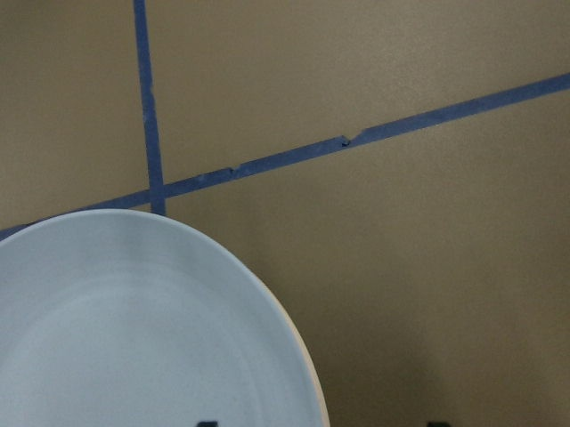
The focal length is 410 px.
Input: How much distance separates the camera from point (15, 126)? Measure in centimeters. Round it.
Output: Approx. 32 centimetres.
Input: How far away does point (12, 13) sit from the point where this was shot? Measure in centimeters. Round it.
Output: Approx. 37 centimetres.
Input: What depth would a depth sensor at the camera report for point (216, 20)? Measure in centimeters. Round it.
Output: Approx. 32 centimetres.
